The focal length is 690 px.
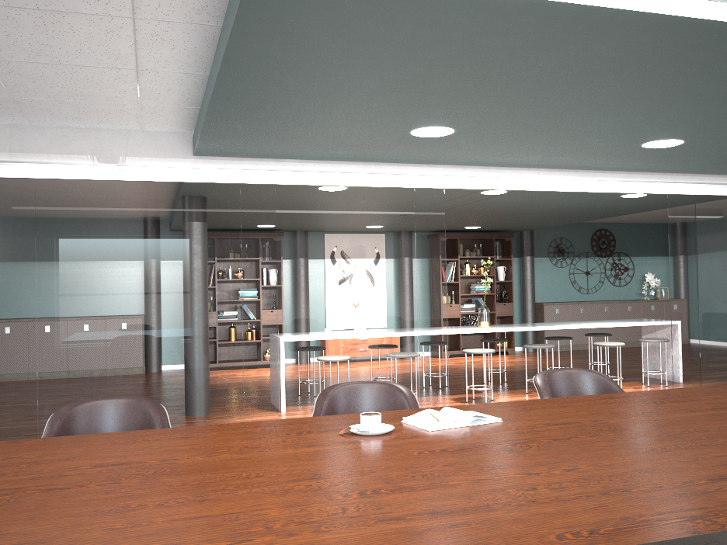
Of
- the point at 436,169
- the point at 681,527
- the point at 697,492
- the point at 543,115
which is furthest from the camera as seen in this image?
the point at 436,169

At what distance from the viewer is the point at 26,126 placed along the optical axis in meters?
4.22

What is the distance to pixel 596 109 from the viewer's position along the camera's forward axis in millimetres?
3473

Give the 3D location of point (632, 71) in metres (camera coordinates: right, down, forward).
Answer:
(1.12, -0.84, 2.87)

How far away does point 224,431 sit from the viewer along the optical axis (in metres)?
2.21

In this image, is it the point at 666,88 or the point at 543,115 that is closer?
the point at 666,88

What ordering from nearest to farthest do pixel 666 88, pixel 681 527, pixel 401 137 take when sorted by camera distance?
pixel 681 527 < pixel 666 88 < pixel 401 137

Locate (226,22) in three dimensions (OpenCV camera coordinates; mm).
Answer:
(-488, -893, 2458)

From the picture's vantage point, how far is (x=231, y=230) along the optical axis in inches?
184

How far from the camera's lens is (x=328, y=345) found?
484cm

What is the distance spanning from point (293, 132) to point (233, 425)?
6.69 feet

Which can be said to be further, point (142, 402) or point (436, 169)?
point (436, 169)

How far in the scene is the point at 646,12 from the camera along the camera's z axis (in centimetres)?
224

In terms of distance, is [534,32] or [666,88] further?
[666,88]

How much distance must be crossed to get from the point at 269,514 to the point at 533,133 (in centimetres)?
317

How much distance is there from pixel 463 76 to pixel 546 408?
1.40 metres

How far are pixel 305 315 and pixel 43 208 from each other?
5.95ft

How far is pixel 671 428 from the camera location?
211 centimetres

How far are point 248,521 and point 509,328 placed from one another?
6.06m

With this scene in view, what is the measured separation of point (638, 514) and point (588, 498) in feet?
0.39

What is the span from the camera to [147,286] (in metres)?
4.49

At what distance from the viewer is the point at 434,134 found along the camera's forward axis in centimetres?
392

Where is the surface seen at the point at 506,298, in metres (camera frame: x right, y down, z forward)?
(2.37, 0.43, 11.37)
